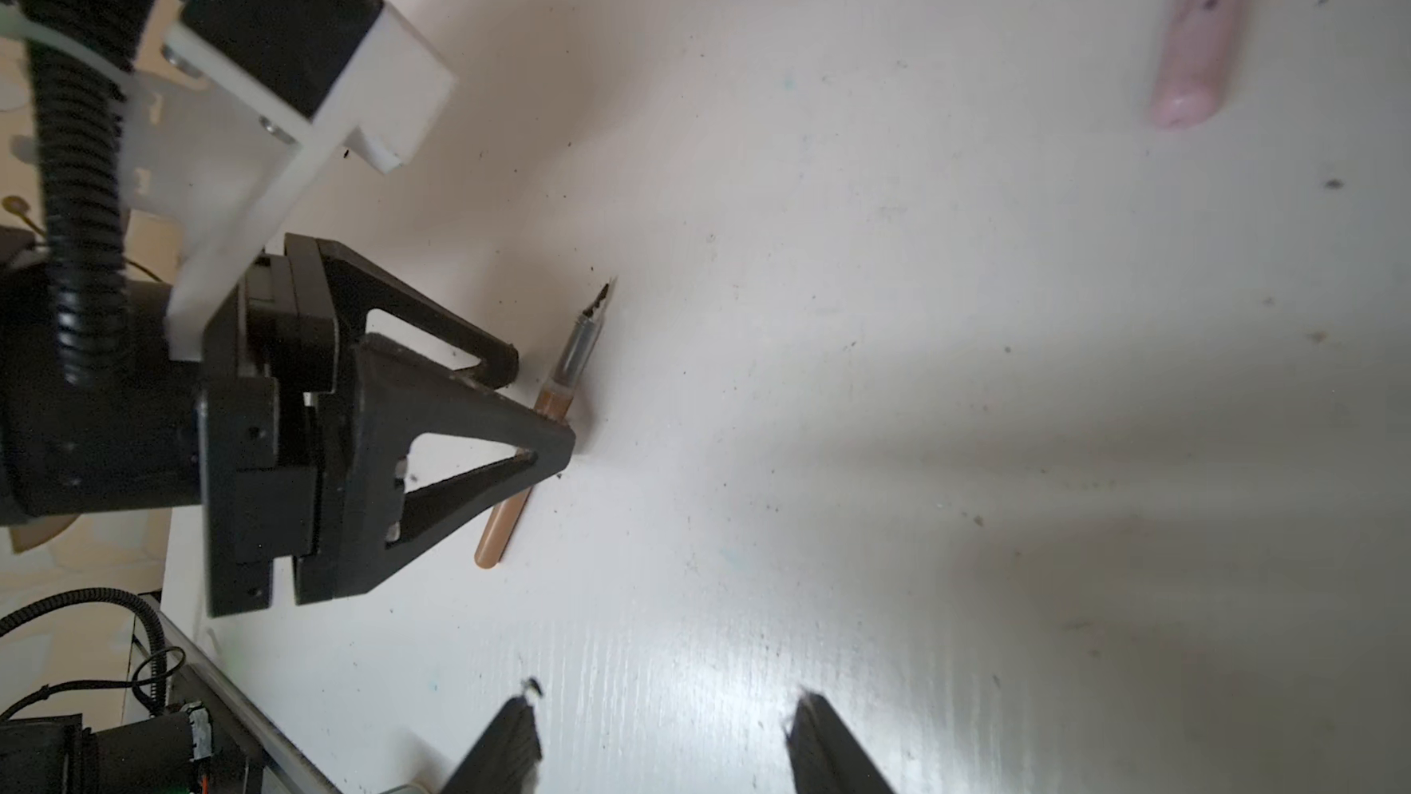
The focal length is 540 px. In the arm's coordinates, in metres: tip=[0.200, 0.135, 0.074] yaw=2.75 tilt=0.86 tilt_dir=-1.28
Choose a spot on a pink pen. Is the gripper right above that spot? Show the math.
Pink pen: at (1179, 80)
Where the gripper would land: (801, 650)
Gap right in the image: about 0.089 m
Gap up in the image: about 0.115 m
Image right, in the arm's axes = (cos(yaw), sin(yaw)) = (cos(2.75), sin(2.75)) = (-0.924, 0.382)
Image up, in the arm's axes = (-sin(yaw), cos(yaw)) = (-0.382, -0.924)
Move = gap right * image right + gap up * image up = 0.089 * (-0.924, 0.382) + 0.115 * (-0.382, -0.924) = (-0.126, -0.072) m
Goal = tip + move = (0.200, 0.135) + (-0.126, -0.072) = (0.074, 0.063) m
Length of the move = sqrt((-0.126)^2 + (-0.072)^2) = 0.145 m
Lined up (within 0.02 m)? 0.145 >= 0.02, so no
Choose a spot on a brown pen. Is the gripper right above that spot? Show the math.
Brown pen: at (557, 392)
Where the gripper would land: (801, 650)
Gap right in the image: about -0.092 m
Gap up in the image: about 0.079 m
Image right, in the arm's axes = (cos(yaw), sin(yaw)) = (cos(2.75), sin(2.75)) = (-0.924, 0.382)
Image up, in the arm's axes = (-sin(yaw), cos(yaw)) = (-0.382, -0.924)
Move = gap right * image right + gap up * image up = -0.092 * (-0.924, 0.382) + 0.079 * (-0.382, -0.924) = (0.055, -0.108) m
Goal = tip + move = (0.200, 0.135) + (0.055, -0.108) = (0.255, 0.027) m
Length of the move = sqrt(0.055^2 + (-0.108)^2) = 0.121 m
Lined up (within 0.02 m)? 0.121 >= 0.02, so no
